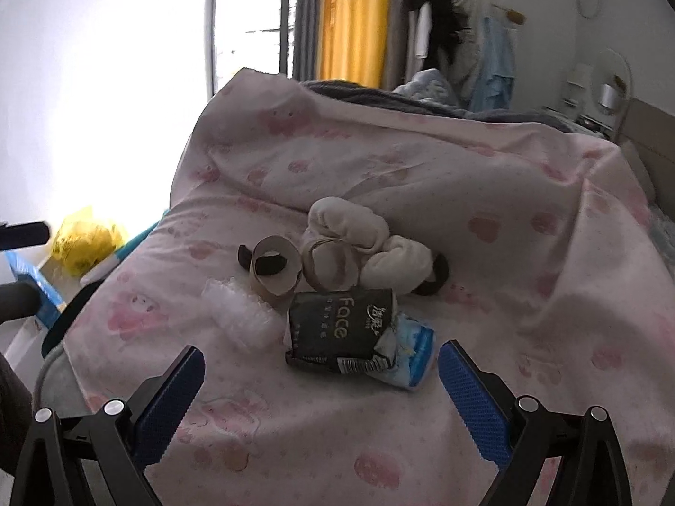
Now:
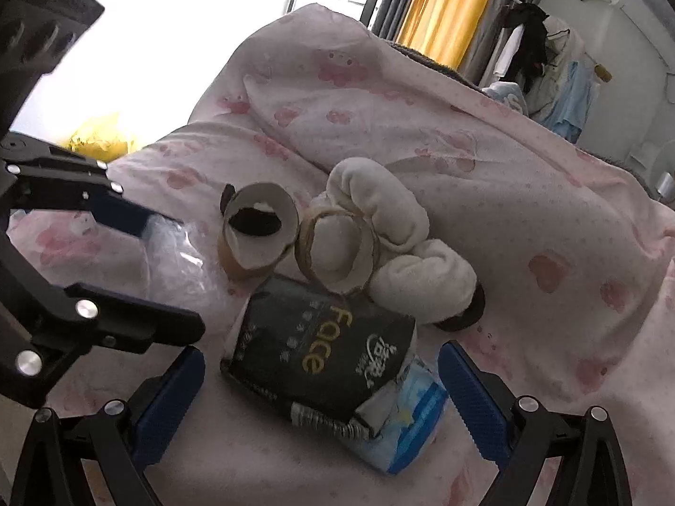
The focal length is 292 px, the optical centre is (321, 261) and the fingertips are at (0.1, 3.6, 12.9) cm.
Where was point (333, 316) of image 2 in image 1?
[343, 303]
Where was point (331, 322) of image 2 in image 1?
[343, 306]
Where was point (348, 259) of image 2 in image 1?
[340, 268]
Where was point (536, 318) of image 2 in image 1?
[491, 263]
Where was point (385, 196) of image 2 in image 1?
[351, 219]
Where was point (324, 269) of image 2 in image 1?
[327, 280]
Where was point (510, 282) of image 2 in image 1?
[460, 245]
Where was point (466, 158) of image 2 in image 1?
[400, 169]
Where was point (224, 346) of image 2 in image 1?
[284, 344]
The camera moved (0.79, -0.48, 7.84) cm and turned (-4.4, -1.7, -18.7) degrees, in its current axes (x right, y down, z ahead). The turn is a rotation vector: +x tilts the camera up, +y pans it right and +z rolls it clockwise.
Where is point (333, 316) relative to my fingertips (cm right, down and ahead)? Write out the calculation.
Match in image 1: (343, 303)
Lens distortion: small
With the camera's turn undone = (343, 303) rotated by (4.4, 1.7, 18.7) degrees = (340, 287)
Shift in y = 287 - 316 = -29 px
Pixels from centre = 287 - 261 = 26 px
Depth = (focal length * move down - pixels from centre * move ahead) / shift = (292 * (-0.48) - 26 * 7.84) / (-29) = (-140.16 - 203.84) / (-29) = -344 / (-29) = 11.9 cm
Right of the camera = (x - centre x) * depth / focal length = (333 - 321) * 11.9 / 292 = 0.5 cm
Down from the camera = (y - centre y) * depth / focal length = (316 - 261) * 11.9 / 292 = 2.2 cm
From the fingertips = (right, down, depth) - fingertips = (0.5, 2.2, 11.9) - (0.1, 3.6, 12.9) = (0.4, -1.4, -1.0) cm
Would the fingertips close on that exact spot? maybe
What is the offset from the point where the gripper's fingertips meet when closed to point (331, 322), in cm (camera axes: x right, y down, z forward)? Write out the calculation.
Match in image 1: (343, 306)
Lens distortion: small
With the camera's turn undone = (343, 306) rotated by (4.4, 1.7, 18.7) degrees = (339, 290)
Shift in y = 290 - 322 = -32 px
Pixels from centre = 290 - 261 = 29 px
Depth = (focal length * move down - pixels from centre * move ahead) / shift = (292 * (-0.48) - 29 * 7.84) / (-32) = (-140.16 - 227.36) / (-32) = -367.52 / (-32) = 11.5 cm
Right of the camera = (x - centre x) * depth / focal length = (331 - 321) * 11.5 / 292 = 0.4 cm
Down from the camera = (y - centre y) * depth / focal length = (322 - 261) * 11.5 / 292 = 2.4 cm
From the fingertips = (right, down, depth) - fingertips = (0.4, 2.4, 11.5) - (0.1, 3.6, 12.9) = (0.3, -1.2, -1.4) cm
Would the fingertips close on that exact spot? maybe
